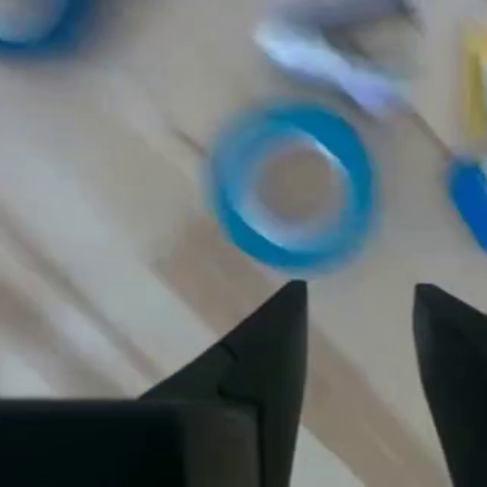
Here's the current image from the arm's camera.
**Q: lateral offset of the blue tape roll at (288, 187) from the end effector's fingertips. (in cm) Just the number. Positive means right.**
-2.3

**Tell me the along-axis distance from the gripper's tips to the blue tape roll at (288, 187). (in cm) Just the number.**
10.0

